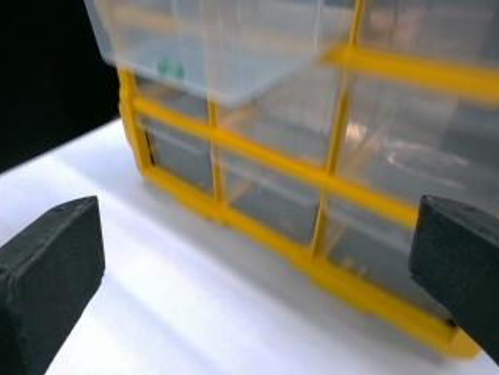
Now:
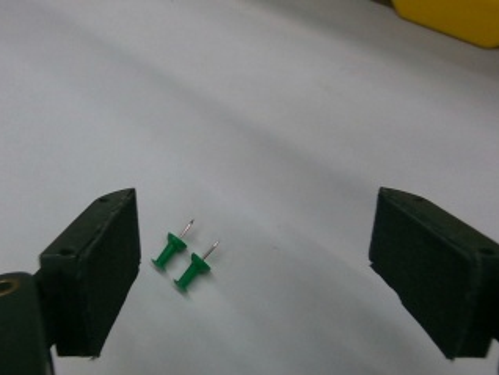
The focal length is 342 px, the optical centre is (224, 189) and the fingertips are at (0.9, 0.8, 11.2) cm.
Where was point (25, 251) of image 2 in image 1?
out of view
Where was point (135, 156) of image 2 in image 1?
out of view
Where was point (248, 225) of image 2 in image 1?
out of view
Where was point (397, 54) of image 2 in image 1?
[310, 314]
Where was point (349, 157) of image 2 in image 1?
out of view
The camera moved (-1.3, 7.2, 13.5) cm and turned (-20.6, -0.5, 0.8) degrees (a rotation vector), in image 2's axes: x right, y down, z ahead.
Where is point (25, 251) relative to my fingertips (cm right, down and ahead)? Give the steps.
Same point in image 1: out of view, so can't triangulate
Depth ≈ 13.5 cm
Right of the camera = (x − centre x) × depth / focal length = (25 − 224) × 13.5 / 342 = -7.9 cm
Down from the camera = (y − centre y) × depth / focal length = (251 − 189) × 13.5 / 342 = 2.4 cm
From the fingertips = (right, down, depth) − fingertips = (-7.9, 2.4, 13.5) − (0.9, 0.8, 11.2) = (-8.8, 1.6, 2.3) cm
Between the fingers? no
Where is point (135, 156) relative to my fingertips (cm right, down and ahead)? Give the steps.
Same point in image 1: out of view, so can't triangulate
Depth ≈ 15.6 cm
Right of the camera = (x − centre x) × depth / focal length = (135 − 224) × 15.6 / 342 = -4.1 cm
Down from the camera = (y − centre y) × depth / focal length = (156 − 189) × 15.6 / 342 = -1.5 cm
From the fingertips = (right, down, depth) − fingertips = (-4.1, -1.5, 15.6) − (0.9, 0.8, 11.2) = (-5.0, -2.3, 4.4) cm
Between the fingers? no
